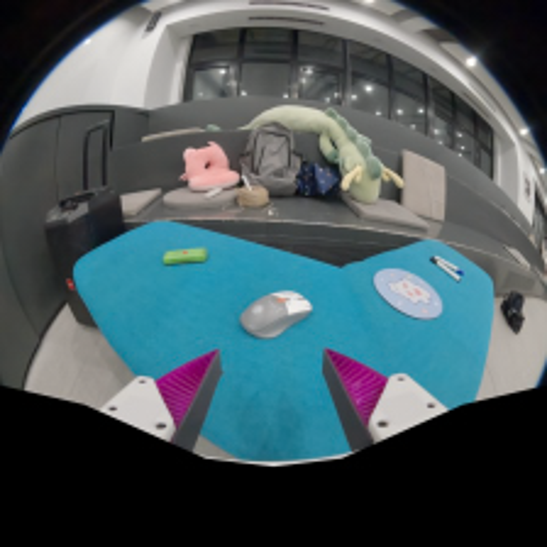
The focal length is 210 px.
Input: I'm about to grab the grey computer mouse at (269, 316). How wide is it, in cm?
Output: 5.8 cm
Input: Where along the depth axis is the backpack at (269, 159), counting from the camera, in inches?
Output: 40.9 in
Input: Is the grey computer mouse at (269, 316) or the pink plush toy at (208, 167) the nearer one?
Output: the grey computer mouse
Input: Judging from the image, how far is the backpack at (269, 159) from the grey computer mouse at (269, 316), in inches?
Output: 38.7 in
